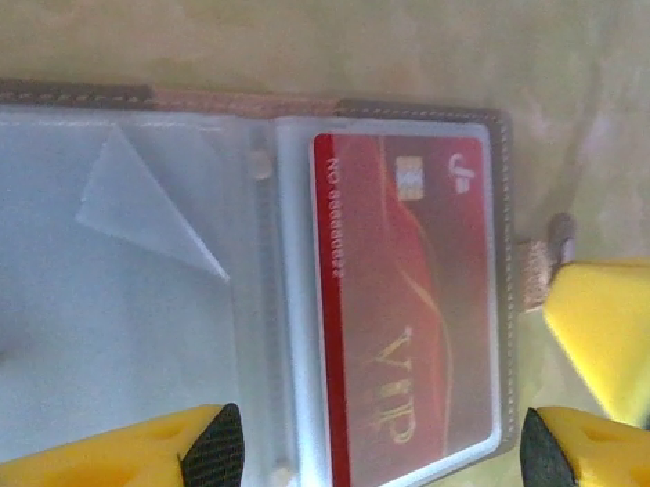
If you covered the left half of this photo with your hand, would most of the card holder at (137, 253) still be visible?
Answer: no
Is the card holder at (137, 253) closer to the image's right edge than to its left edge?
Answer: no
